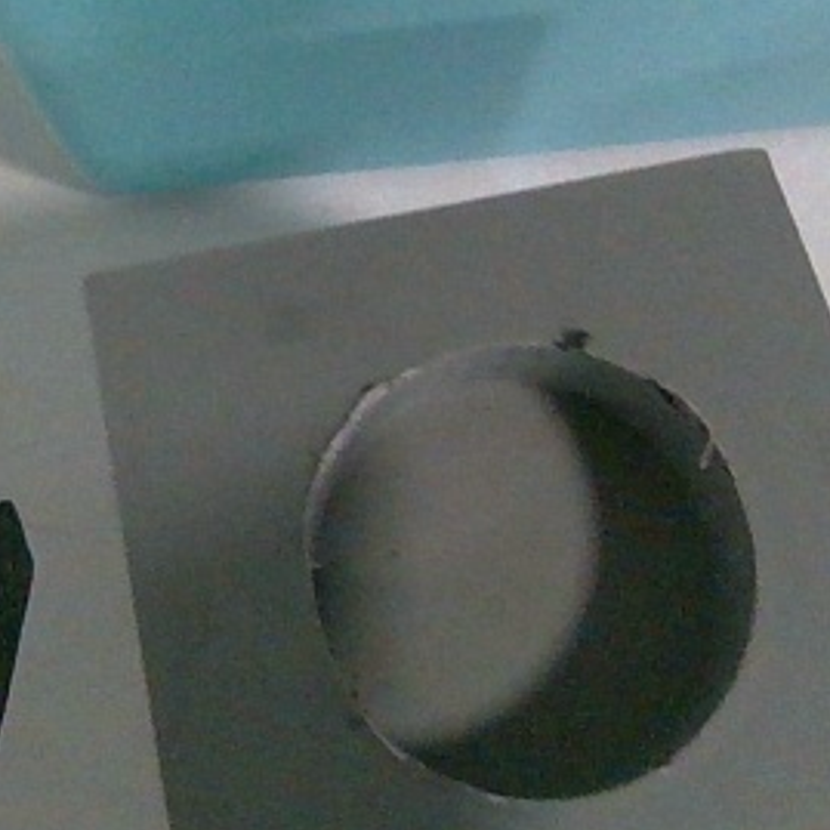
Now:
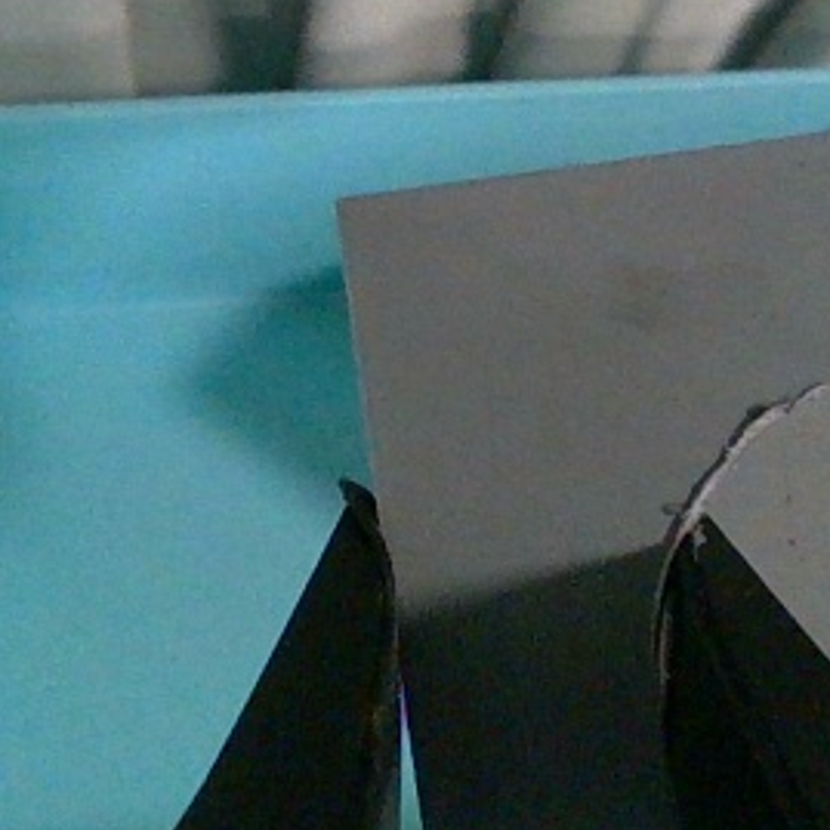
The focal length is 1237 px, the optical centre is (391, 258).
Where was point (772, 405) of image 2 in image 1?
moved
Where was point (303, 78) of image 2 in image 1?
out of view
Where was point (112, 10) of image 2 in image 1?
out of view
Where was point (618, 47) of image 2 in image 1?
out of view
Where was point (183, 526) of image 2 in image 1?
out of view
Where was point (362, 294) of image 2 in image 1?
moved
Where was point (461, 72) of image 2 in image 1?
out of view
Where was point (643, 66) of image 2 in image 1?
out of view
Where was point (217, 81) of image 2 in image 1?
out of view
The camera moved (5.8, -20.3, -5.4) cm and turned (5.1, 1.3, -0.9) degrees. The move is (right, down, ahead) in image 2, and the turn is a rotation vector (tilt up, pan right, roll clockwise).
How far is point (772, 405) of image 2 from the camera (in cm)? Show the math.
Match in image 1: it moved, so can't triangulate
Depth ≈ 9.4 cm
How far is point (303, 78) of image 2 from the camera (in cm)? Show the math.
Match in image 1: out of view, so can't triangulate
Depth ≈ 36.2 cm
